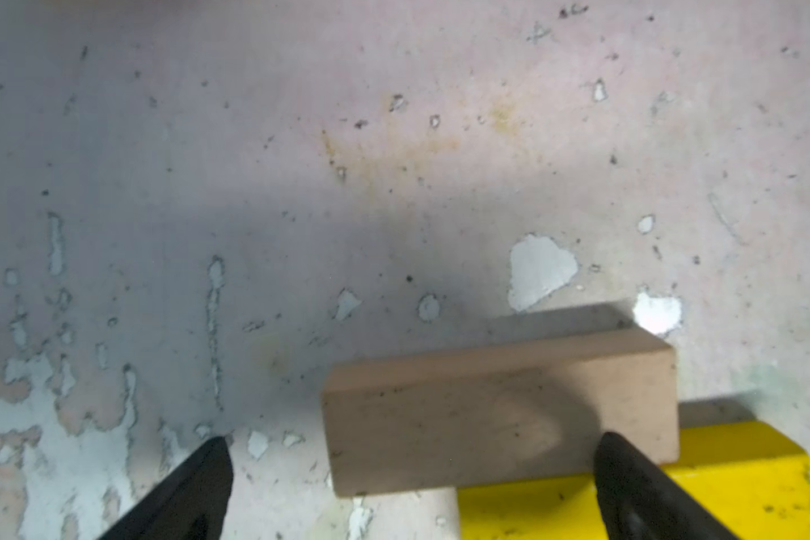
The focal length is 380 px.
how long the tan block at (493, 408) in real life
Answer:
approx. 8.9 centimeters
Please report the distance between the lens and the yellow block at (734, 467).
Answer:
approx. 9.7 centimeters
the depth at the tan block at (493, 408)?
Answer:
approx. 9.7 centimeters
